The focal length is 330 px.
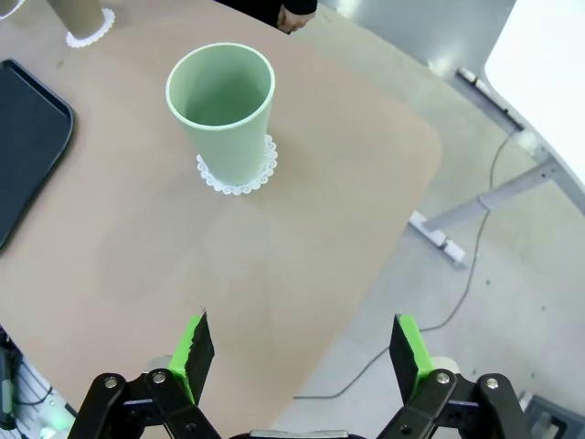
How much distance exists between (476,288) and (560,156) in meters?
0.993

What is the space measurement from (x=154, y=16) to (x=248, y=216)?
15.13 inches

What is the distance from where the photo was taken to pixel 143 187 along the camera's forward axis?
379mm

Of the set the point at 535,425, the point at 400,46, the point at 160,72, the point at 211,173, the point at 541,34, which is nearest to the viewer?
the point at 211,173

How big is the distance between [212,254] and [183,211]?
63 mm

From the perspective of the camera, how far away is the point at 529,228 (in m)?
1.399

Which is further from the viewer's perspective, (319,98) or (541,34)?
(541,34)

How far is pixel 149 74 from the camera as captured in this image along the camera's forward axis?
0.411 m

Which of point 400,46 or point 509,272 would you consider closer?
point 509,272

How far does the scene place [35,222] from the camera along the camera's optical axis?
35.5cm

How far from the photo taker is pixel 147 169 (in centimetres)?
38.3

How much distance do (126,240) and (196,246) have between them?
0.295ft

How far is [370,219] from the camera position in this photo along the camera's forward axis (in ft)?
1.294

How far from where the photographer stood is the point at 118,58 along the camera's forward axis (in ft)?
1.357

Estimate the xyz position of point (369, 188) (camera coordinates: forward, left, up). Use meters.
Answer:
(0.403, -0.093, 0.048)

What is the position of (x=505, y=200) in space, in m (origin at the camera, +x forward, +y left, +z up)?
(0.817, -0.601, 0.078)

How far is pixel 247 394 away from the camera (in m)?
0.343

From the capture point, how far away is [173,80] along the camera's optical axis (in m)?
0.242

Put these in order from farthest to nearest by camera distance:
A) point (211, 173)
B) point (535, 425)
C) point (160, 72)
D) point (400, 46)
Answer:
point (400, 46), point (535, 425), point (160, 72), point (211, 173)

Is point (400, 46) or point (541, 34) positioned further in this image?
point (400, 46)

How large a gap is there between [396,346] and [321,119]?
350mm

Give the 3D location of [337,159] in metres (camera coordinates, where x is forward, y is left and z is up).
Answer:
(0.406, -0.054, 0.085)

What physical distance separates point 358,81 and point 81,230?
1.389 feet
